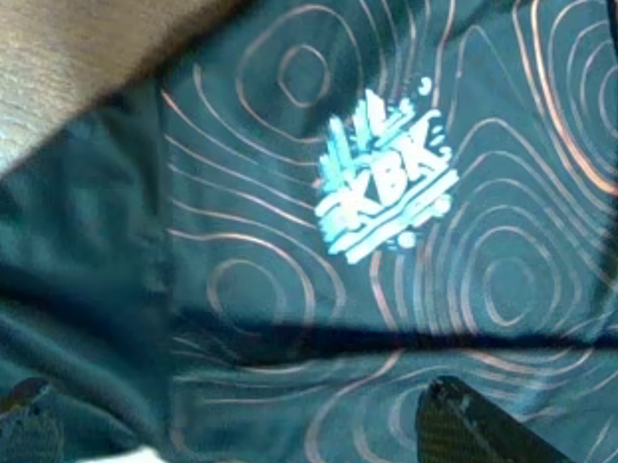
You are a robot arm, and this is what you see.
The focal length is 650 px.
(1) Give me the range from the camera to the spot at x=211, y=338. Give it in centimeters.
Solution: 26.9 cm
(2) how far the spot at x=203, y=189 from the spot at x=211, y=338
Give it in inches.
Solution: 2.5 in
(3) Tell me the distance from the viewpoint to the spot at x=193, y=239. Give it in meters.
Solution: 0.257 m
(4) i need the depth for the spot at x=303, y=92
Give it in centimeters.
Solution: 25.9 cm
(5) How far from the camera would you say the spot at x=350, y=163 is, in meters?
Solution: 0.275 m
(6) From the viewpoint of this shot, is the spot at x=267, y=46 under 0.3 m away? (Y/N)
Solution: Y
